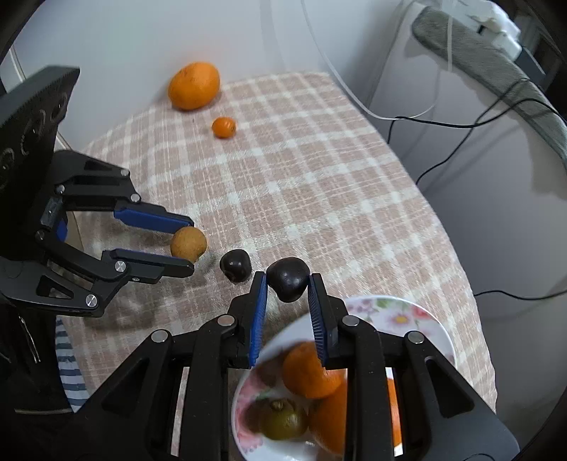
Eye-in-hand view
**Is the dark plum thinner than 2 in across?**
Yes

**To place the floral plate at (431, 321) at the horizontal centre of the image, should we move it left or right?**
Left

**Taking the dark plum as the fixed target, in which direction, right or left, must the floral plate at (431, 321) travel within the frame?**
Left

